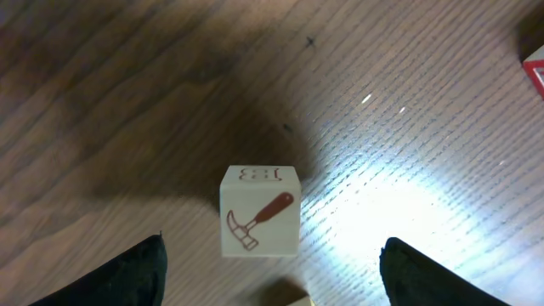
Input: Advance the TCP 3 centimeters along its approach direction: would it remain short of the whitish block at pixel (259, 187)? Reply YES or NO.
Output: NO.
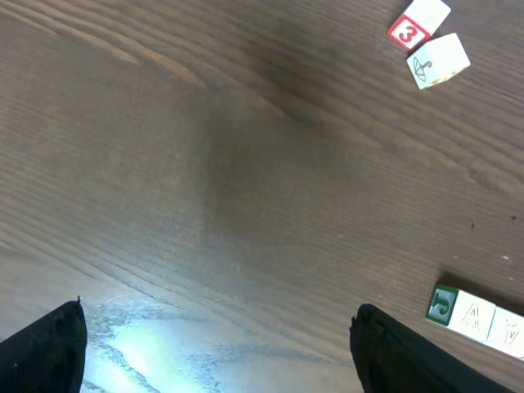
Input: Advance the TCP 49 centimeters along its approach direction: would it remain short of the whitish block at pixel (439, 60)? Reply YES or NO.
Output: NO.
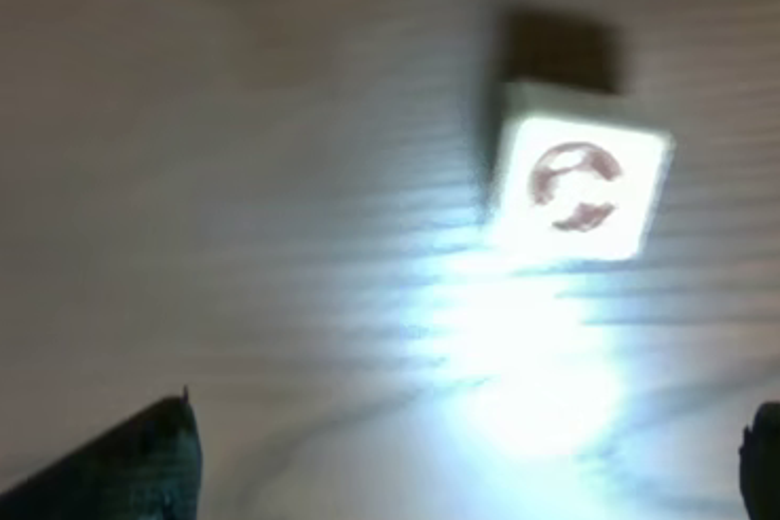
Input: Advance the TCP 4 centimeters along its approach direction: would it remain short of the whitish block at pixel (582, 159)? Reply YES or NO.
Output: YES.
